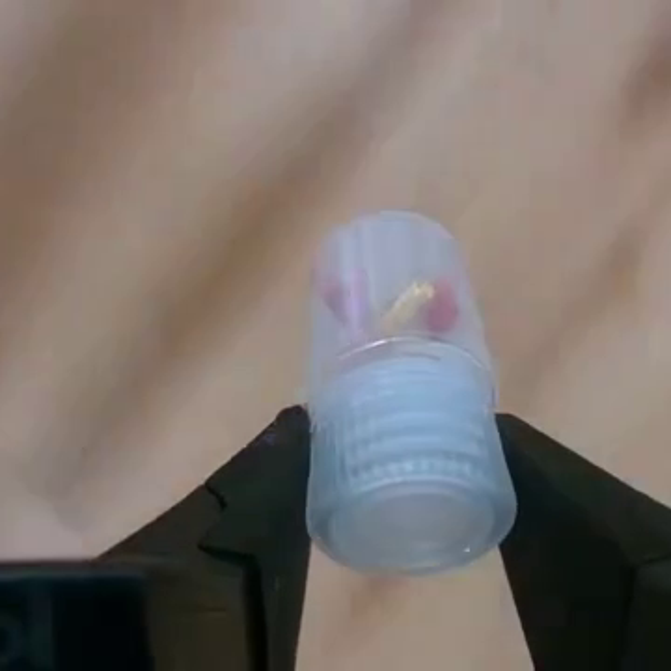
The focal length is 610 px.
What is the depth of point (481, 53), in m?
0.177
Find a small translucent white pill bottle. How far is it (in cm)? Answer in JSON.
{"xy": [410, 483], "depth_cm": 8.0}
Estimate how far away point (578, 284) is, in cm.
20.5
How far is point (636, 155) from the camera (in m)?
0.199
